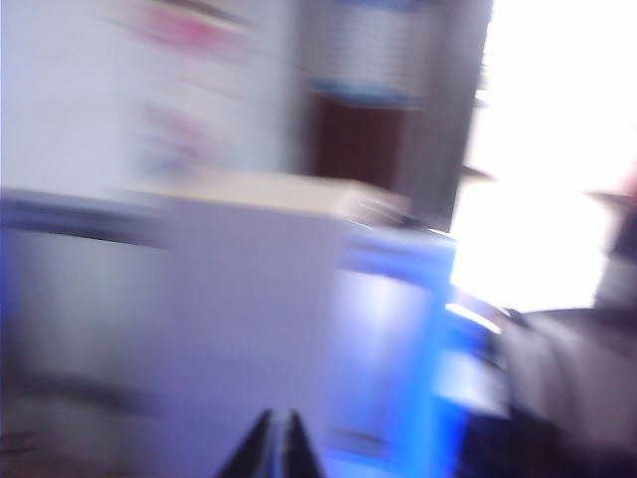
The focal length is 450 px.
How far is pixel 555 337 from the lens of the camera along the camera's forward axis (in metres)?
0.765

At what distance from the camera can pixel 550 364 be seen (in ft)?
2.470

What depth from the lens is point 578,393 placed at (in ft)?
2.419
